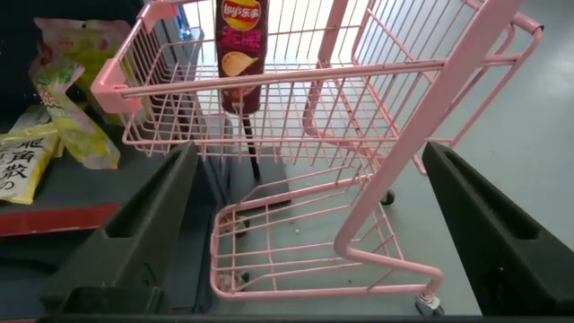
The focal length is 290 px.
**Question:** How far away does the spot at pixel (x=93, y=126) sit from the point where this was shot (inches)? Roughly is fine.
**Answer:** Estimated at 19 inches.

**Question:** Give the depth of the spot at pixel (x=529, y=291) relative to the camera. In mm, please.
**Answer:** Looks like 65 millimeters.

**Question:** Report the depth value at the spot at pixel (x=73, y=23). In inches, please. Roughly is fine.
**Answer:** It's roughly 19 inches from the lens.

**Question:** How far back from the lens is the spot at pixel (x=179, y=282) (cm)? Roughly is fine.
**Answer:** About 73 centimeters.

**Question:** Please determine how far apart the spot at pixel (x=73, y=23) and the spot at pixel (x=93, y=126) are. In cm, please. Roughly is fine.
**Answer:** Roughly 17 centimeters in a straight line.

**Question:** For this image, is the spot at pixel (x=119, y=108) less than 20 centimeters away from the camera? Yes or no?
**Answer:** No

